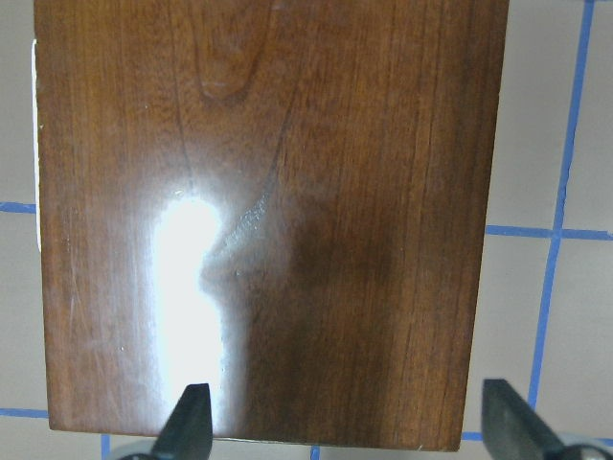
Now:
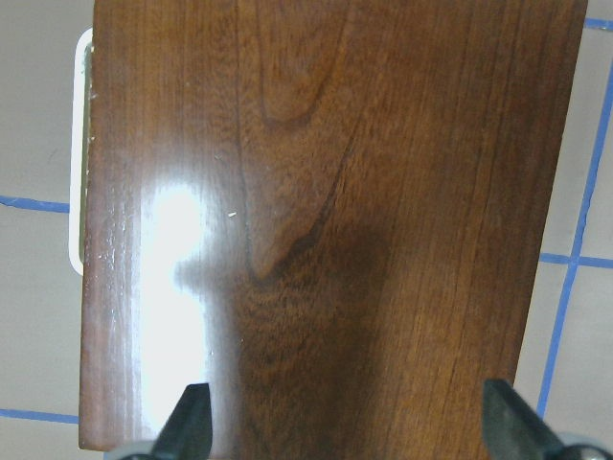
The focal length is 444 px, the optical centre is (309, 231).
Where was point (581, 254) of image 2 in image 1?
[564, 226]
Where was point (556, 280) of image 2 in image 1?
[540, 254]
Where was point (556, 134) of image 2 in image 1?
[493, 93]
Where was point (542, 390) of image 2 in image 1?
[534, 369]
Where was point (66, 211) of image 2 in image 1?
hidden
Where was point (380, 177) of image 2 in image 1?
[320, 147]
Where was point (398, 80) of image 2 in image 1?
[330, 51]
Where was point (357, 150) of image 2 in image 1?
[295, 122]
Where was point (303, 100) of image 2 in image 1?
[238, 76]
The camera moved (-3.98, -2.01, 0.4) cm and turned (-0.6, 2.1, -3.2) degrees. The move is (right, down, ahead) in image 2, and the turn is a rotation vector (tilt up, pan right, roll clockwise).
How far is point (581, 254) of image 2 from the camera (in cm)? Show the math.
Match in image 1: (564, 226)
Lens distortion: small
With the camera's turn undone = (564, 226) rotated by (0.6, -2.1, 3.2) degrees = (543, 235)
Disparity in x = 543 − 581 = -38 px
Pixels from centre = 543 − 309 = 234 px
Depth = (focal length × move right − pixels from centre × move ahead) / disparity = (444 × (-3.98) − 234 × 0.4) / (-38) = (-1767.12 − 93.6) / (-38) = -1860.72 / (-38) = 49.0 cm
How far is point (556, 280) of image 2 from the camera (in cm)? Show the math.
Match in image 1: (540, 254)
Lens distortion: small
With the camera's turn undone = (540, 254) rotated by (0.6, -2.1, 3.2) degrees = (518, 261)
Disparity in x = 518 − 556 = -38 px
Pixels from centre = 518 − 309 = 209 px
Depth = (focal length × move right − pixels from centre × move ahead) / disparity = (444 × (-3.98) − 209 × 0.4) / (-38) = (-1767.12 − 83.6) / (-38) = -1850.72 / (-38) = 48.7 cm
